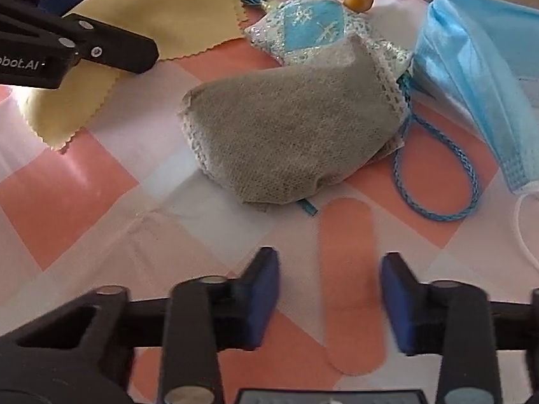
Splitting the image down the middle, would the left piece hold more or less of the blue face mask than the right piece?
A: less
B: more
A
After a quarter turn clockwise, is the blue face mask below or above the grey pouch?
A: below
B: above
A
